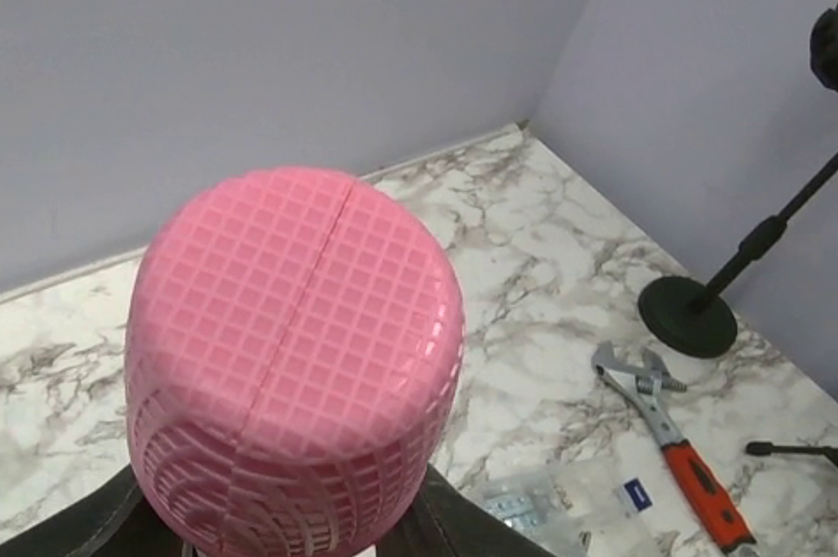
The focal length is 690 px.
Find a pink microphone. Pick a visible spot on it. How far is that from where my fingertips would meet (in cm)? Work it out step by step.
Where the fingertips would meet: pixel (289, 457), depth ≈ 14.9 cm
Pink microphone: pixel (297, 325), depth ≈ 8.0 cm
Forward = object depth − fingertip depth = 8.0 − 14.9 = -6.9 cm
Right of the fingertips ≈ 0.4 cm
Down from the fingertips ≈ -2.4 cm
Straight-line distance = √(forward² + right² + down²) = √((-6.9)² + 0.4² + (-2.4)²) = 7.3 cm
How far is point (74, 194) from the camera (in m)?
0.603
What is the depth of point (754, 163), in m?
0.756
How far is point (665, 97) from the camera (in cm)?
80.7
